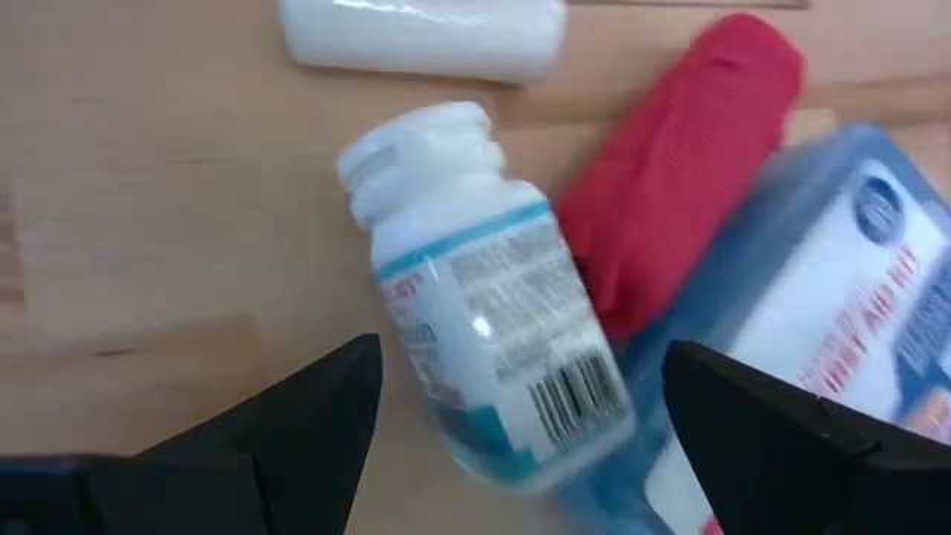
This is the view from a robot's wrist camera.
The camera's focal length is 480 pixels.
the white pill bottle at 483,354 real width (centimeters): 4
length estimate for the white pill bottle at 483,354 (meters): 0.08
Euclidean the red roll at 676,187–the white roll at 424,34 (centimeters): 8
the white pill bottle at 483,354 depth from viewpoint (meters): 0.10
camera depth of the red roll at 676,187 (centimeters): 13
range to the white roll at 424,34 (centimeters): 14
